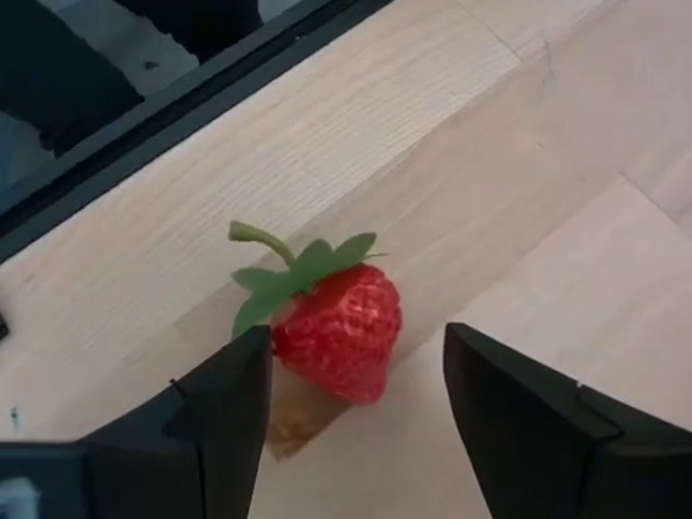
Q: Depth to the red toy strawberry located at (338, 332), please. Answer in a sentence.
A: In this image, the depth of the red toy strawberry located at (338, 332) is roughly 4.1 inches.
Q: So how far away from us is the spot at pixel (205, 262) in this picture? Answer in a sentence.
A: Looking through the camera, the spot at pixel (205, 262) is about 5.2 inches away.
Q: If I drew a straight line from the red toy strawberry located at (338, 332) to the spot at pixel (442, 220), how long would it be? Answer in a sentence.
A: From the red toy strawberry located at (338, 332) to the spot at pixel (442, 220) it is 2.2 inches.
